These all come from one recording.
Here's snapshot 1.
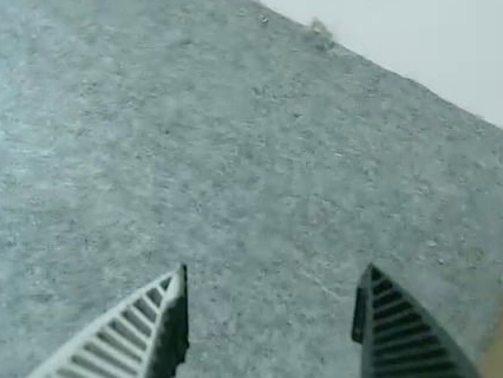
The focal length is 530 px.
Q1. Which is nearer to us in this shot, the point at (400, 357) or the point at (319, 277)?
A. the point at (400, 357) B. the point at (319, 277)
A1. A. the point at (400, 357)

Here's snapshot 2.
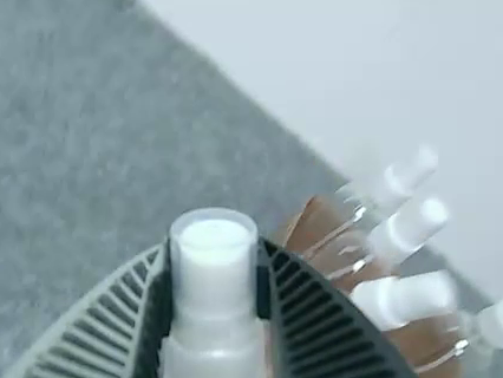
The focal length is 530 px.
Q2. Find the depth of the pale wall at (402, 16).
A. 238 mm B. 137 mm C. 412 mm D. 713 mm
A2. C. 412 mm

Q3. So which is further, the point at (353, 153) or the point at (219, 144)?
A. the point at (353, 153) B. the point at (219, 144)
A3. A. the point at (353, 153)

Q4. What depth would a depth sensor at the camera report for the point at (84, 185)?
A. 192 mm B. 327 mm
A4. B. 327 mm

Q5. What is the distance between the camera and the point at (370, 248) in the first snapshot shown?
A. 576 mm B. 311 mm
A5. B. 311 mm

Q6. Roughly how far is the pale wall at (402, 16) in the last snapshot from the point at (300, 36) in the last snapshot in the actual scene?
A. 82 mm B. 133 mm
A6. A. 82 mm

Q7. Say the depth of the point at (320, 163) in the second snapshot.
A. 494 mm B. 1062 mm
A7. A. 494 mm

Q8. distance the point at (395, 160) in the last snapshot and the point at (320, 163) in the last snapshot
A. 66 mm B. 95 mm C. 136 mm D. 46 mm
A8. A. 66 mm

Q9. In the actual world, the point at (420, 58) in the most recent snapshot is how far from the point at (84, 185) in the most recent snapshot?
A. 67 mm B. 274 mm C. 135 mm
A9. B. 274 mm

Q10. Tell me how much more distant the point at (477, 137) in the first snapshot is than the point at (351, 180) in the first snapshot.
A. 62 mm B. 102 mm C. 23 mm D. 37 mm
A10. A. 62 mm

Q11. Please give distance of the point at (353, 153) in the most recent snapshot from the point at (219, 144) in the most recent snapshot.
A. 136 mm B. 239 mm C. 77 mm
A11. A. 136 mm

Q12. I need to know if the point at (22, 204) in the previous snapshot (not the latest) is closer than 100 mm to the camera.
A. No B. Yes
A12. A. No

